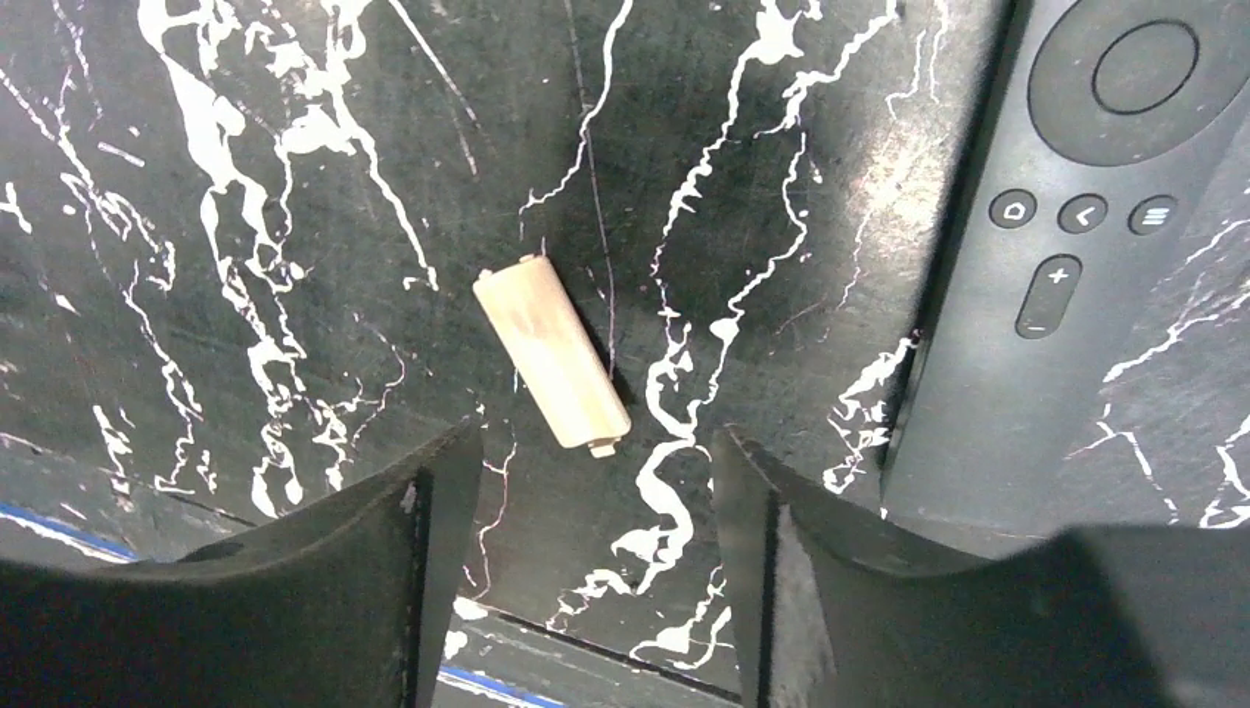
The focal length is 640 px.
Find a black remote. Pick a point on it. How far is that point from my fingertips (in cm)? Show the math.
Where the fingertips would meet: pixel (592, 436), depth: about 14.9 cm
Black remote: pixel (1118, 106), depth: about 10.8 cm
Ahead = object depth - fingertip depth = 10.8 - 14.9 = -4.1 cm
Right of the fingertips: about 9.2 cm
Down from the fingertips: about -6.1 cm
Straight-line distance = sqrt(ahead^2 + right^2 + down^2) = sqrt((-4.1)^2 + 9.2^2 + (-6.1)^2) = 11.8 cm
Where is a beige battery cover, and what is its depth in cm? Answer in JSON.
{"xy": [522, 295], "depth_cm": 16.4}
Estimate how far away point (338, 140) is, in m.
0.16
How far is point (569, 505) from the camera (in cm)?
22.2
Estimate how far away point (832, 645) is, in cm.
6.3
